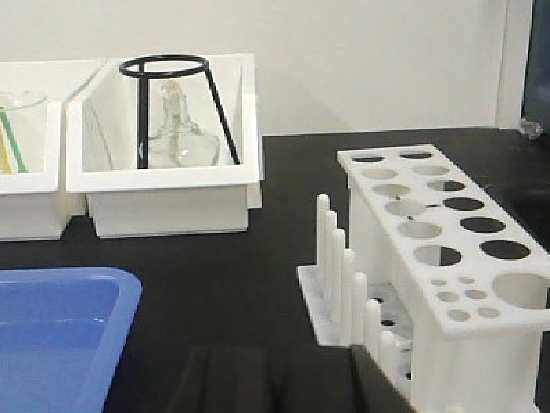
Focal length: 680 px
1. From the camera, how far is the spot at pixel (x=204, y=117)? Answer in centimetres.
66.9 centimetres
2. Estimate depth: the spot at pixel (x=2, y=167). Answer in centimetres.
64.5 centimetres
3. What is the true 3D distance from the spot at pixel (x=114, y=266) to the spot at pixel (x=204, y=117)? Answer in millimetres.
193 millimetres
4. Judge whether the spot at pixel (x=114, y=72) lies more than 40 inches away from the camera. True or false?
false
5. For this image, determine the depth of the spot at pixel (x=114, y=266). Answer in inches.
21.5 inches
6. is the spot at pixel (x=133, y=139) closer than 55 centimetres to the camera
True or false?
false
